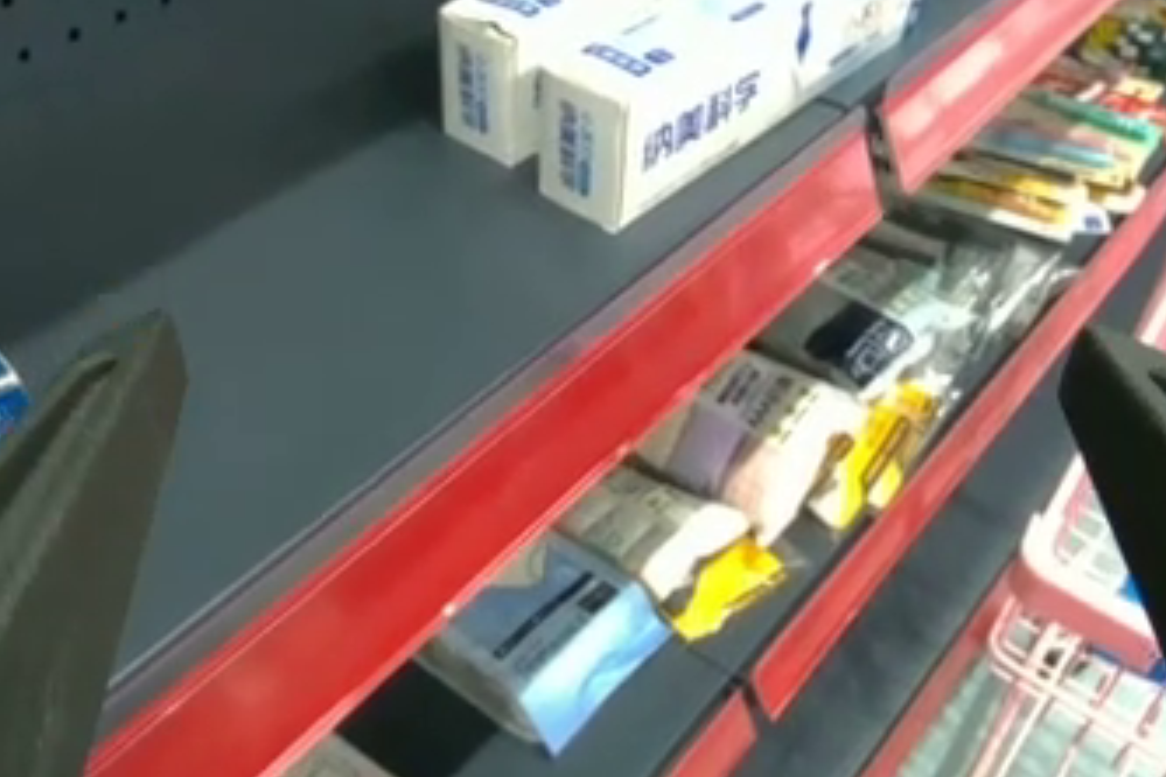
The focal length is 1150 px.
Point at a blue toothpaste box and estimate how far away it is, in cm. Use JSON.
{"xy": [558, 631], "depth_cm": 72.8}
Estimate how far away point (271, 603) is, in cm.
29.3
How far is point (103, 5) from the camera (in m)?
0.521
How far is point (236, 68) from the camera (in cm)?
51.2
